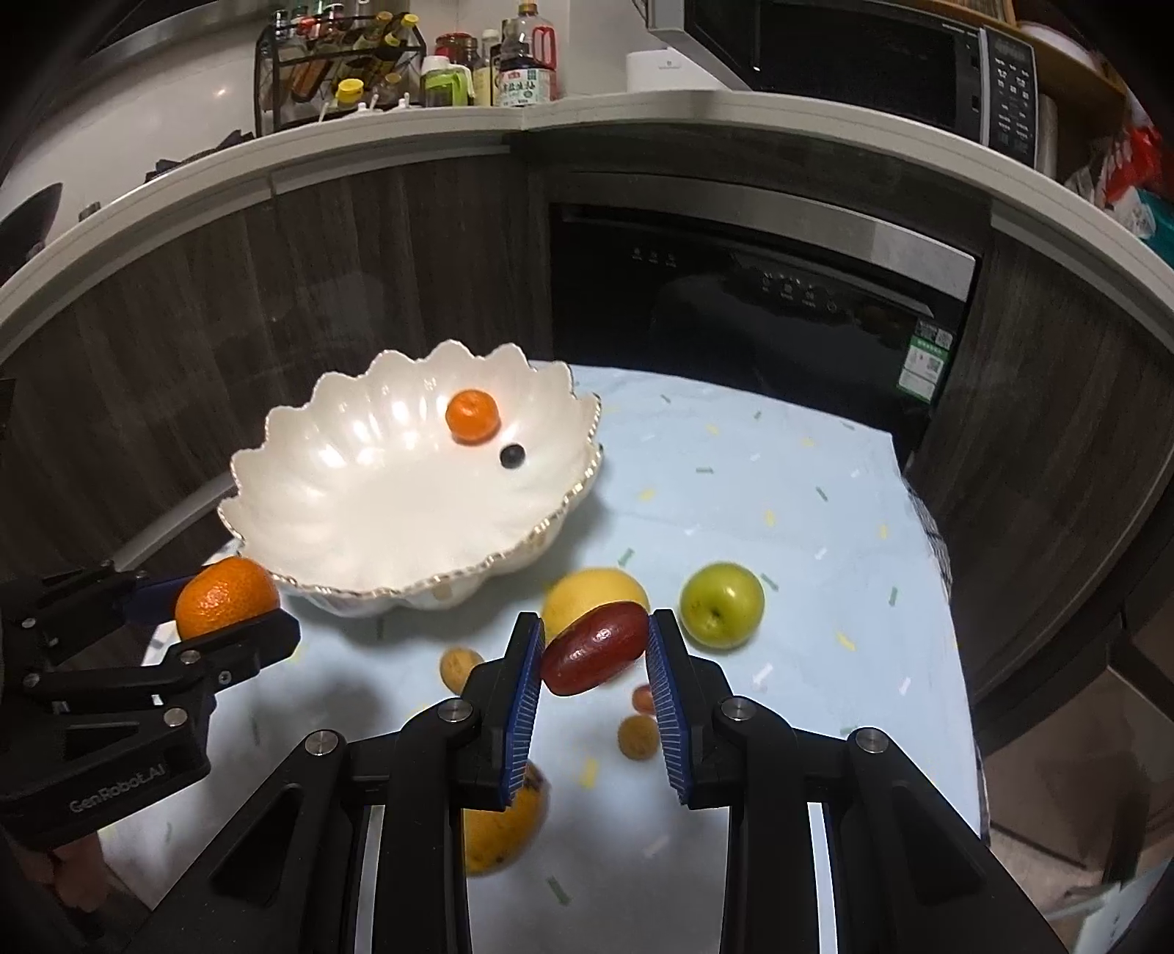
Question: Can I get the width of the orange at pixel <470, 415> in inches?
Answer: 1.7

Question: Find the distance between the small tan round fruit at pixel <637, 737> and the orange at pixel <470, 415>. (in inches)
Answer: 10.8

